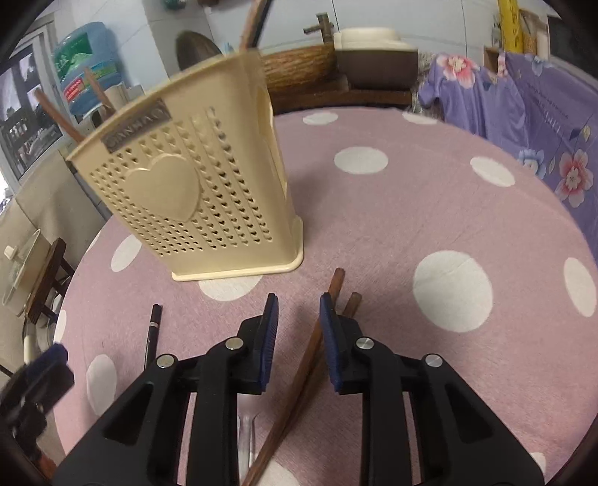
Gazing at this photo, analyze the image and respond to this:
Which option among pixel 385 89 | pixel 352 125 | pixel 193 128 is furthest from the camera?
pixel 385 89

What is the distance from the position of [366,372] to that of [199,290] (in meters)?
0.163

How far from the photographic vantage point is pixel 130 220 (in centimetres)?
13.7

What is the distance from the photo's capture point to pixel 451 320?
0.124m

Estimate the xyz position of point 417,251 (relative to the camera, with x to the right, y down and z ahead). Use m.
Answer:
(0.095, 0.007, 0.167)

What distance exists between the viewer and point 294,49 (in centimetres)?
48.9

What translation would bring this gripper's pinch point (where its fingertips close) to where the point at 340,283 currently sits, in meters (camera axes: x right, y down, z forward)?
(0.029, -0.006, 0.033)

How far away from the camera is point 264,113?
10.8 centimetres

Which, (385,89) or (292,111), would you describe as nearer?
(385,89)

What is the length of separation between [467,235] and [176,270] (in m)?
0.267

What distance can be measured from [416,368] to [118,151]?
177 mm

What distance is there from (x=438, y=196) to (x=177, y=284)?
0.902 ft

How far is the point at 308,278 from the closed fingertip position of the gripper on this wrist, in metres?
0.045

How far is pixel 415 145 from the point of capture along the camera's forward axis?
0.272 m

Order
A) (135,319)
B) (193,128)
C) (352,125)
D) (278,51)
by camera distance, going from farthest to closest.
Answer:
(278,51) → (352,125) → (135,319) → (193,128)

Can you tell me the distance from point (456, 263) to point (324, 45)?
71.5cm

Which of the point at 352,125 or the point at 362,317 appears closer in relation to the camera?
the point at 362,317

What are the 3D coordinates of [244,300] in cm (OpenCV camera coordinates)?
(-4.2, 4.5, 17.2)

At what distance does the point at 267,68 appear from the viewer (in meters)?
0.524

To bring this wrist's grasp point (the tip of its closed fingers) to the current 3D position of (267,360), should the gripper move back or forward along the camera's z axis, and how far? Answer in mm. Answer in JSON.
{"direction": "back", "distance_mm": 51}

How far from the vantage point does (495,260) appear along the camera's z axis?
0.140 meters

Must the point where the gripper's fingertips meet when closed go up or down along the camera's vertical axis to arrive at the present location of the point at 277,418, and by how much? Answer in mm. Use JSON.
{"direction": "down", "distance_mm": 71}

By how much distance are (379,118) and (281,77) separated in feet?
1.264

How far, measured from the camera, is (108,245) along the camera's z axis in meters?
0.283

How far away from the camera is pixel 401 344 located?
0.409 feet

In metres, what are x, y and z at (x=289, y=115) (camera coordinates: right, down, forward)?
(-0.020, -0.273, 0.444)

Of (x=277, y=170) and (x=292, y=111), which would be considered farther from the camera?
(x=292, y=111)
